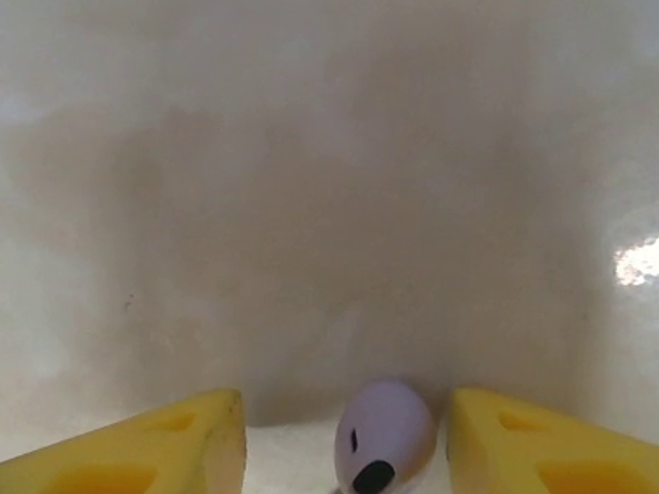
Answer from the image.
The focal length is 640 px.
Compute the lateral displacement of the purple earbud @ x=384, y=433 from the center of the fingertips.
=> right: 5 mm
